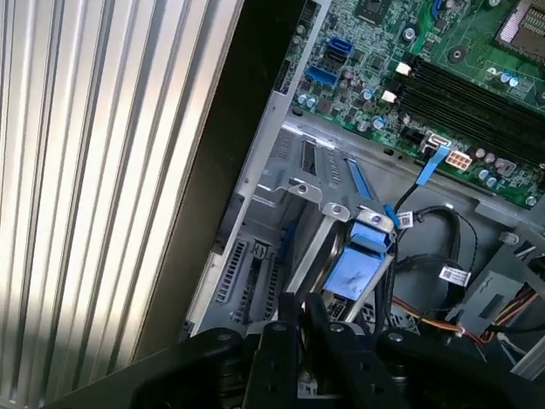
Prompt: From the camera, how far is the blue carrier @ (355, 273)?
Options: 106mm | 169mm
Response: 169mm

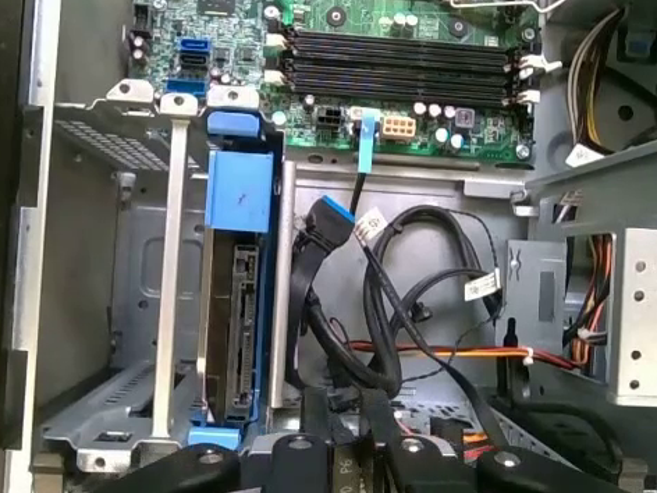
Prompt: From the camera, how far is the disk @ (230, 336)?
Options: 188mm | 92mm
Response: 188mm

